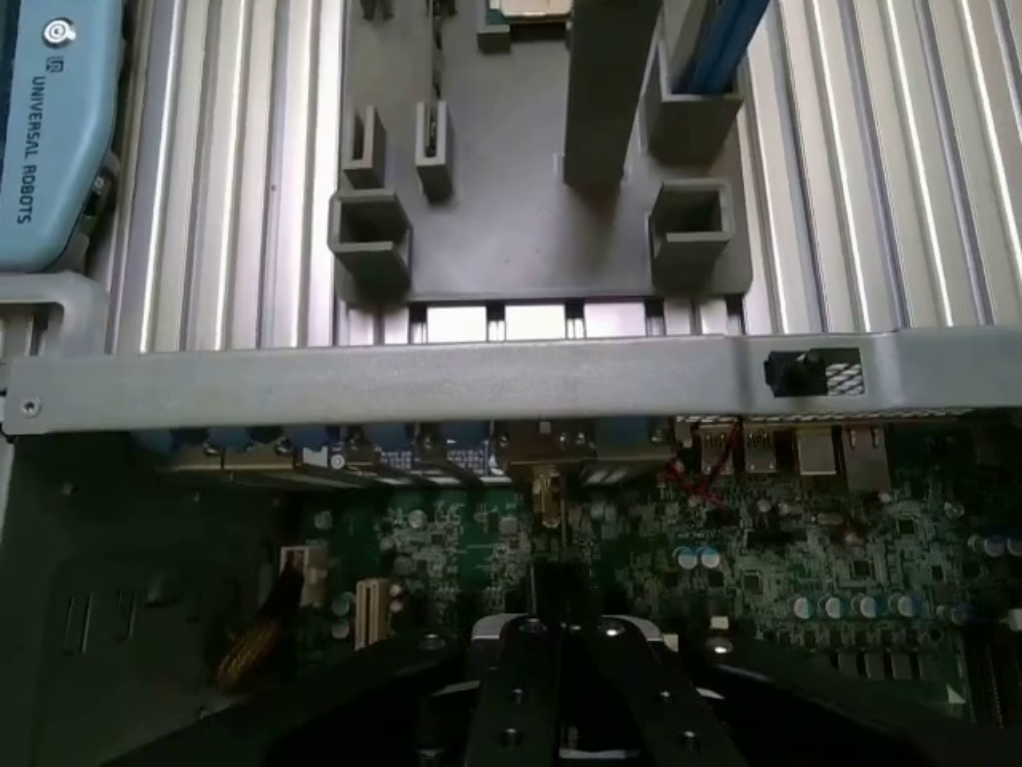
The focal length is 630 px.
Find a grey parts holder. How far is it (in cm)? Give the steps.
Location: (371, 230)
Opposite edges: (370, 190), (370, 301)
Apparent size = 301 - 190 = 111 px
Actual size ~ 5.6 cm
Depth = focal length * actual size / apparent size = 630 * 5.6 / 111 = 31.8 cm
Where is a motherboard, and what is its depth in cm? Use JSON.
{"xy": [891, 584], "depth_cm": 25.9}
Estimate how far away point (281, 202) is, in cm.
33.5
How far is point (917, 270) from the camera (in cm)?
31.2
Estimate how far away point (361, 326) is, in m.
0.319
